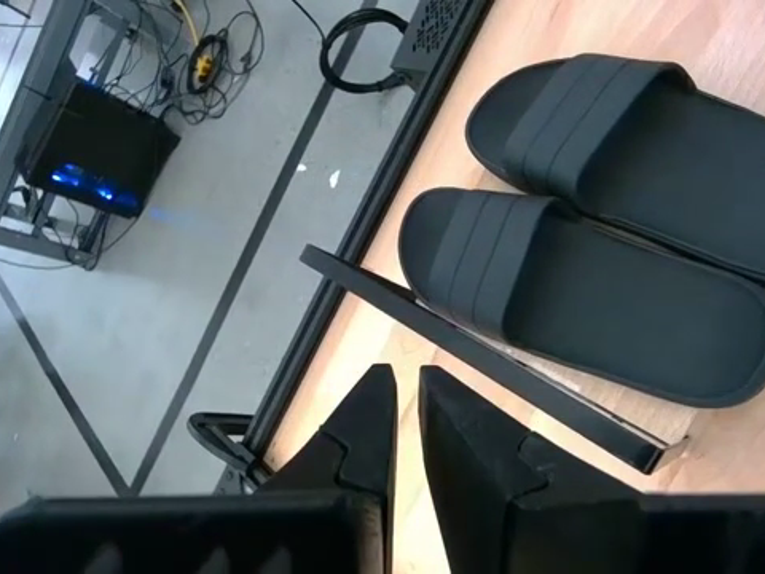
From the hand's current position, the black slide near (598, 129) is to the right.
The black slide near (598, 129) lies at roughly 286 mm from the camera.
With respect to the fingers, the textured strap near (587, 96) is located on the right.
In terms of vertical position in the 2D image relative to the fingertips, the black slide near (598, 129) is further up.
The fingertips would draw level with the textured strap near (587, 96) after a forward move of 225 mm.
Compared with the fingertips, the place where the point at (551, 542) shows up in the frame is lower.
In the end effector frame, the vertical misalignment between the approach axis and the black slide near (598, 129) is 43 mm up.
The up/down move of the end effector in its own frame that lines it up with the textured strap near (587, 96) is 61 mm up.
